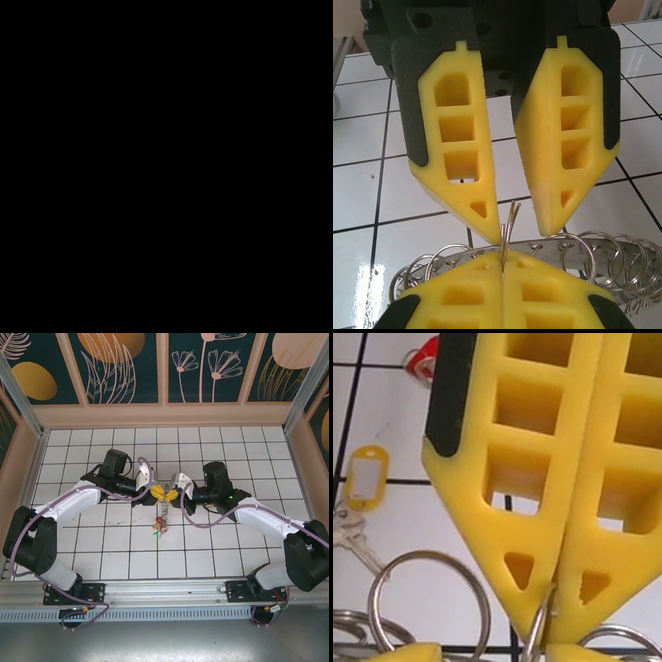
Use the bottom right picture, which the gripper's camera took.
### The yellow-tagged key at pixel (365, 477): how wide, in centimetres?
2.3cm or so.

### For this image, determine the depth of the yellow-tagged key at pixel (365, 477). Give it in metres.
0.336m or so.

